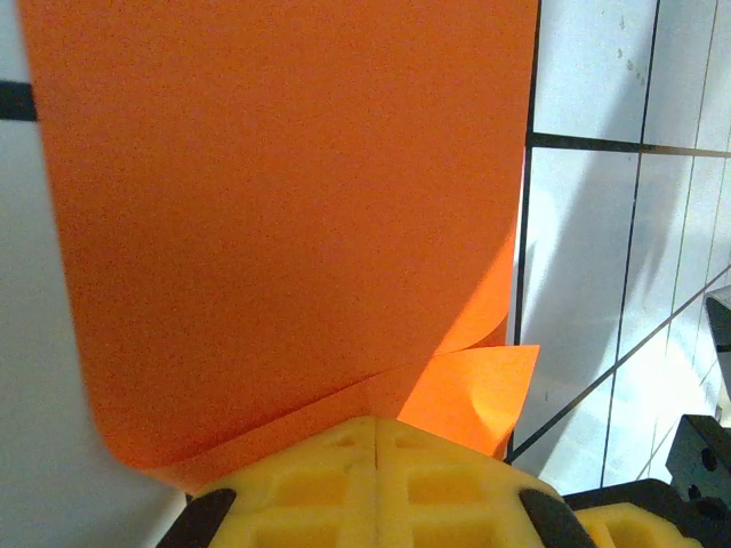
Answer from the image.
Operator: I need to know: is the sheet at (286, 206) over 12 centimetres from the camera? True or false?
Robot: False
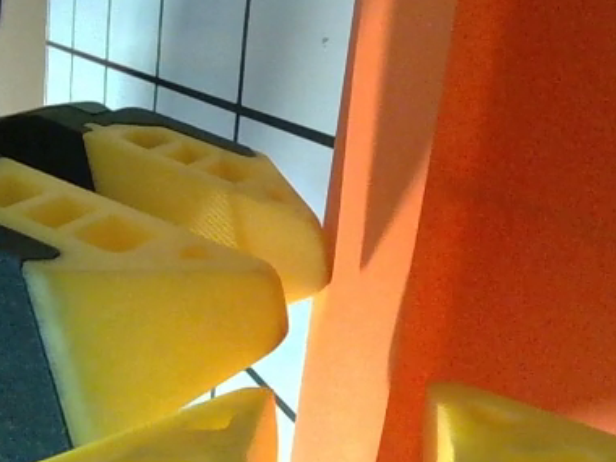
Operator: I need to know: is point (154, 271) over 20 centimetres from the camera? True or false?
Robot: False
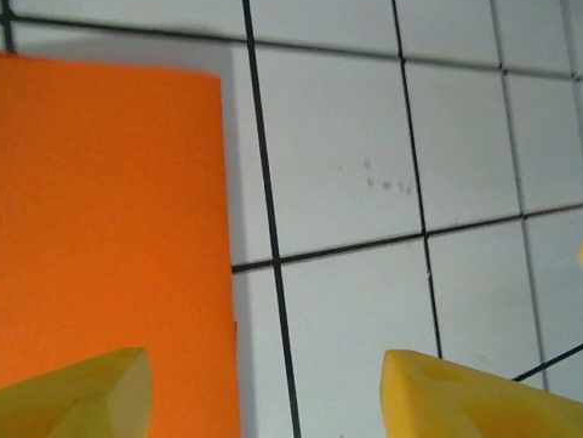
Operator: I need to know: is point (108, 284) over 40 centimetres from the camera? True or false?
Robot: False
